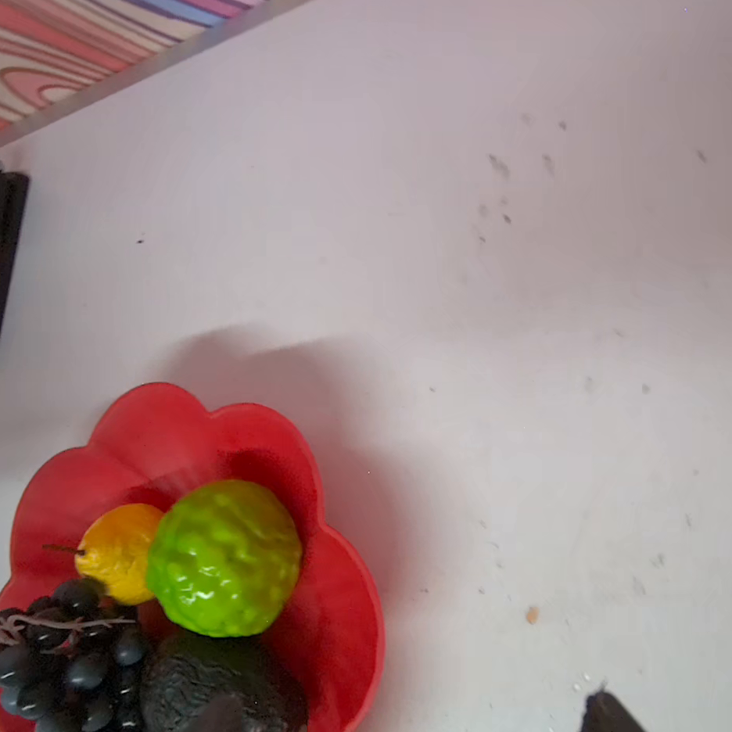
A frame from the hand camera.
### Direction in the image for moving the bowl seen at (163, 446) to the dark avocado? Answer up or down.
Down

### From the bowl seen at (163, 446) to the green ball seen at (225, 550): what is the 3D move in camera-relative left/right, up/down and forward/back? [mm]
61mm right, then 43mm down, then 67mm back

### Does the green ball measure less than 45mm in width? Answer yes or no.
No

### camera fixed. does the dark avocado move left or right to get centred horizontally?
Right

